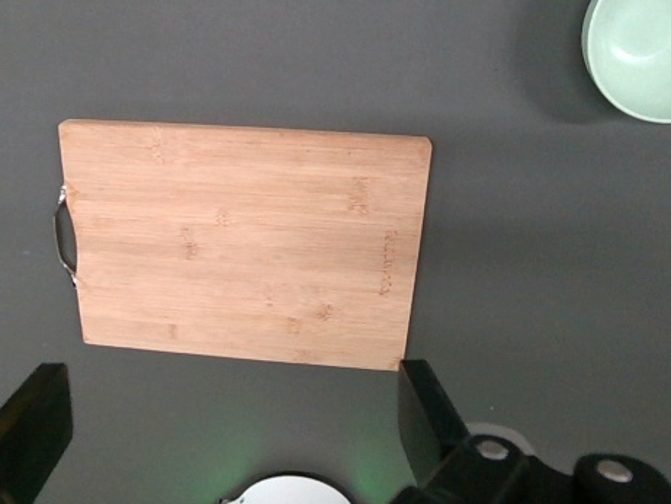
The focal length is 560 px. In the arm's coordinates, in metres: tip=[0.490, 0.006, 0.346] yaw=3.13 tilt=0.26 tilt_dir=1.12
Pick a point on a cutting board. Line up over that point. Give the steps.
Cutting board: at (246, 244)
Spot straight below the gripper: (304, 128)
Offset right in the image ≈ -0.055 m
Offset up in the image ≈ -0.111 m
Image right, in the arm's axes = (cos(yaw), sin(yaw)) = (cos(3.13), sin(3.13)) = (-1.000, 0.012)
Image up, in the arm's axes = (-sin(yaw), cos(yaw)) = (-0.012, -1.000)
Move = offset right × image right + offset up × image up = -0.055 × (-1.000, 0.012) + (-0.111) × (-0.012, -1.000) = (0.056, 0.110) m
Goal = tip + move = (0.490, 0.006) + (0.056, 0.110) = (0.546, 0.116) m
Length of the move = √(0.056² + 0.110²) = 0.123 m
Lined up before moving (within 0.02 m)? 0.123 ≥ 0.02, so no
